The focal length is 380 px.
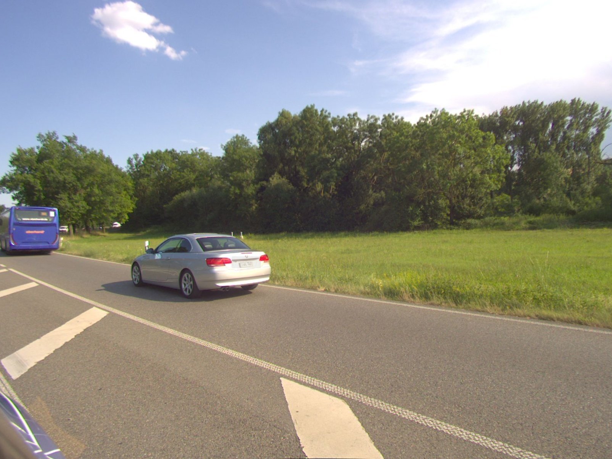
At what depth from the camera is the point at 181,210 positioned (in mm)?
77554

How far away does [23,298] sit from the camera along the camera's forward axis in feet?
29.3

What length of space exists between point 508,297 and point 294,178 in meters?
56.6

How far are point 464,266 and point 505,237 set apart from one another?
16965 millimetres

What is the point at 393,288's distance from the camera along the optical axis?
8.21 meters

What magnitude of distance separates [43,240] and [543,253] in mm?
27604

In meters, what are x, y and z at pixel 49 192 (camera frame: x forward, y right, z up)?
(60.00, -38.86, 5.49)

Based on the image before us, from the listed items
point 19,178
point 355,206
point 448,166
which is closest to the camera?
point 448,166

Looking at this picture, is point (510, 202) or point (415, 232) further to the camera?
point (510, 202)

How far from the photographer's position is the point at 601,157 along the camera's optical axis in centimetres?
3551

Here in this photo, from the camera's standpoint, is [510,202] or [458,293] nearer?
[458,293]

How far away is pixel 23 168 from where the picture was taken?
54232 mm

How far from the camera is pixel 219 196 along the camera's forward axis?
2919 inches

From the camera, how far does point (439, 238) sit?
103 ft

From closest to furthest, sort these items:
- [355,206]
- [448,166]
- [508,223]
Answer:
[508,223]
[448,166]
[355,206]

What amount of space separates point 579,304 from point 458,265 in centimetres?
750

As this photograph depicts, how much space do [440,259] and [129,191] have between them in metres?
74.7

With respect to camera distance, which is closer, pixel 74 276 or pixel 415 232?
pixel 74 276

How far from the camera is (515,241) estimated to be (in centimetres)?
2526

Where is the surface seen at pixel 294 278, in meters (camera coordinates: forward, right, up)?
(7.29, -0.21, -0.91)

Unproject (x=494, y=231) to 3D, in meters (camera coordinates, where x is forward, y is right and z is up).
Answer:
(34.00, 17.23, -0.22)

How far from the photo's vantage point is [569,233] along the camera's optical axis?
28.3 metres

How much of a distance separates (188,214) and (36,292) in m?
62.9
